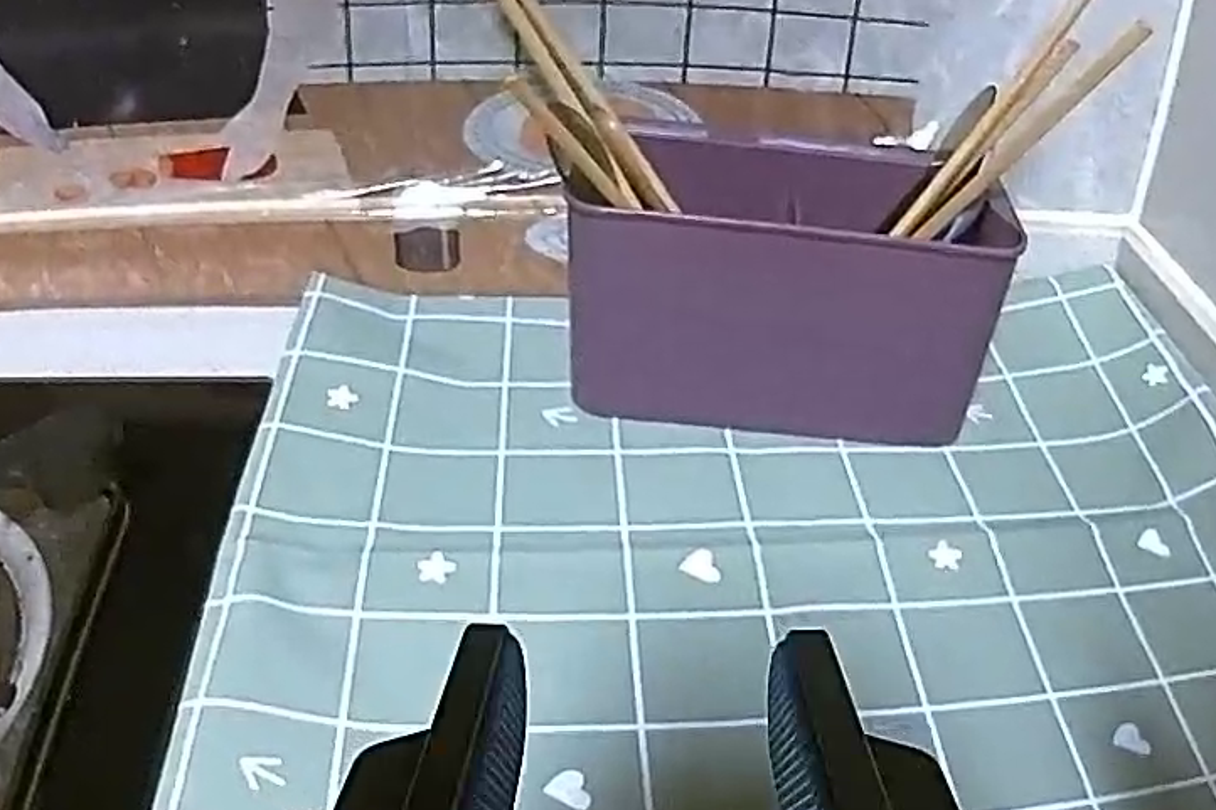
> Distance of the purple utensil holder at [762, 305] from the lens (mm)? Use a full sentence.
Measured from the camera, the purple utensil holder at [762, 305] is 420 millimetres away.
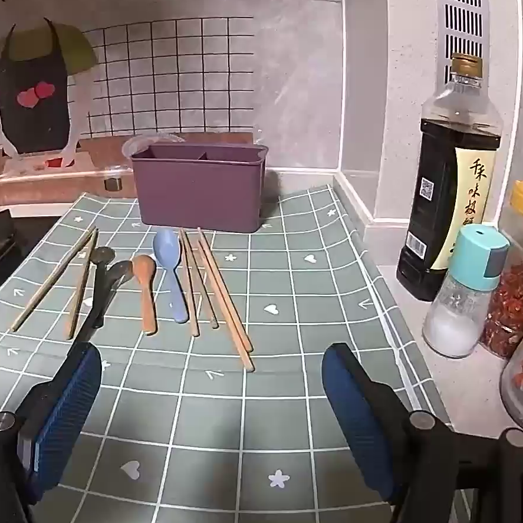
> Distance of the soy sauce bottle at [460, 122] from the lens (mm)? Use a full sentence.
Measured from the camera, the soy sauce bottle at [460, 122] is 271 millimetres away.
